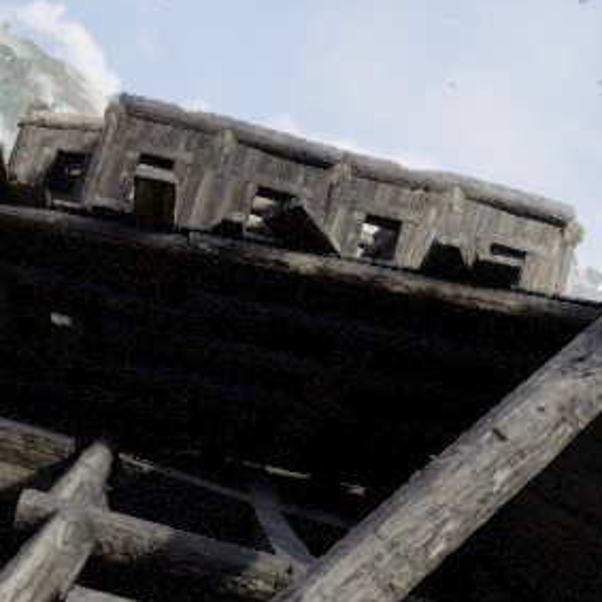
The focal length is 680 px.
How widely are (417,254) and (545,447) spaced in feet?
29.9

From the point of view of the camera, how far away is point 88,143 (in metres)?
15.1

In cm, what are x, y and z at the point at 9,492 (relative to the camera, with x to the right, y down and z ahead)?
(-330, 216, 710)

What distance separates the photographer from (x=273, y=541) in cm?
606

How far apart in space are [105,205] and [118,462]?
3.16 m

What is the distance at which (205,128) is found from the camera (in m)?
13.1

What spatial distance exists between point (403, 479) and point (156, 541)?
15.5 feet

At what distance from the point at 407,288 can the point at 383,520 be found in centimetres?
265

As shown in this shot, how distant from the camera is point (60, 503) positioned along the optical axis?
203 inches

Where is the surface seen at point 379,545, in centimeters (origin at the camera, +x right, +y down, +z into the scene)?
(42, 140, 394)

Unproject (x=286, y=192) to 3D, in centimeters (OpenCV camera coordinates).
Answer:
(-40, -202, 1326)

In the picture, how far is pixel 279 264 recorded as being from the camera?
20.2 ft

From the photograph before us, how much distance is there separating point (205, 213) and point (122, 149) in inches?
79.5

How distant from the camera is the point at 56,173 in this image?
1763 cm

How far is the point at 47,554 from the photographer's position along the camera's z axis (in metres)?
4.13

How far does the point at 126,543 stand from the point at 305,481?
16.0 ft

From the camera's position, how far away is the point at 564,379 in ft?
16.2

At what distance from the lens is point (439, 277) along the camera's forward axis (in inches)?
251
